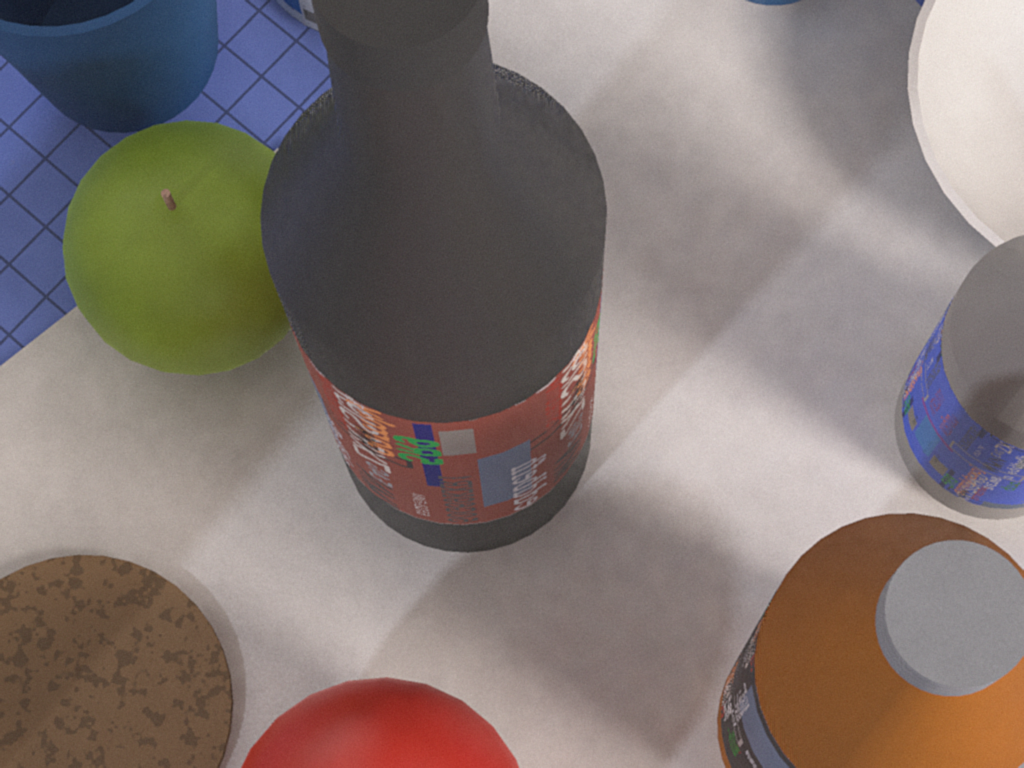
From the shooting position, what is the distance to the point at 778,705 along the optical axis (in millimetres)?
472

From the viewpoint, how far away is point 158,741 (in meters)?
0.606

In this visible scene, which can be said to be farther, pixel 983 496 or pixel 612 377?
pixel 612 377

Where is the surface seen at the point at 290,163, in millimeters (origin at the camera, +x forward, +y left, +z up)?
(438, 47, 46)

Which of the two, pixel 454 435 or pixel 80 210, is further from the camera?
pixel 80 210

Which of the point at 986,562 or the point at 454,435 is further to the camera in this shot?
the point at 454,435

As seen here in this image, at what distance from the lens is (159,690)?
610mm

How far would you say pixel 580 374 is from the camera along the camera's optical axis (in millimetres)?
508

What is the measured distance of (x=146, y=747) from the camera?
0.605 m

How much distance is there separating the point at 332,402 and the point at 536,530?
5.28 inches

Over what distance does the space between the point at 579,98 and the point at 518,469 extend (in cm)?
16.9

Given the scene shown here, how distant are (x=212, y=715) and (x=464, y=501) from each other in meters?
0.111

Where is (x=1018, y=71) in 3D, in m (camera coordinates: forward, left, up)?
(0.659, -0.160, 0.099)

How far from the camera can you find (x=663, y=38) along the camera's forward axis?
0.669 metres

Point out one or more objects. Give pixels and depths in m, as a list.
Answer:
- bottle (441,272): 0.419 m

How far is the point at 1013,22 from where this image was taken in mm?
660

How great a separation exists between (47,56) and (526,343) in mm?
212

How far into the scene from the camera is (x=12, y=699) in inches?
24.01
